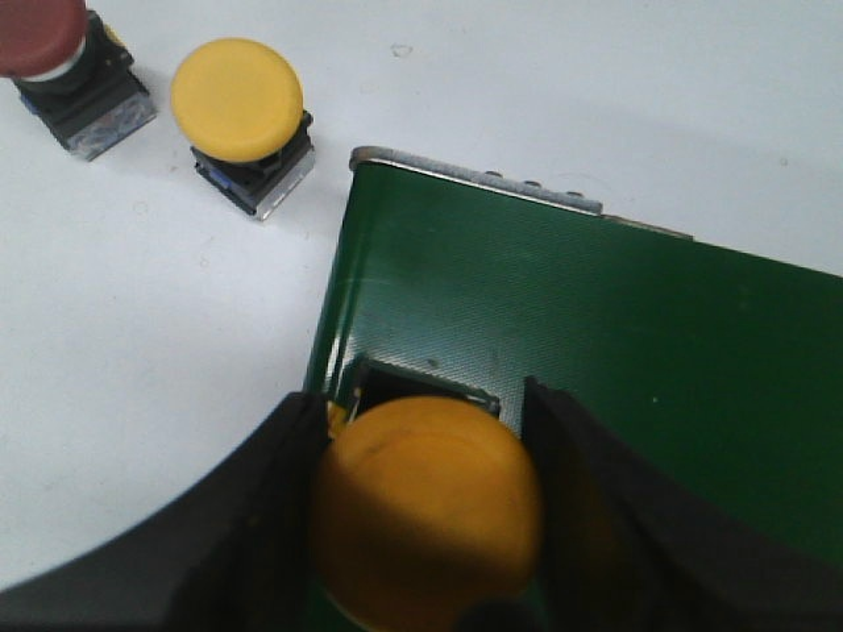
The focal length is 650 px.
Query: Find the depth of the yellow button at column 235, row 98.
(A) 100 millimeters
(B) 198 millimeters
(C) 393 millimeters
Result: B
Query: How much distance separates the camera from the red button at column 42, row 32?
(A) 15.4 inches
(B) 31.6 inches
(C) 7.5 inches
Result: C
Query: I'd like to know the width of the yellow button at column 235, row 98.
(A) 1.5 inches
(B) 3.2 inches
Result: A
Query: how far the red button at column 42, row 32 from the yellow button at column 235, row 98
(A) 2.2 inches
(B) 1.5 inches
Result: A
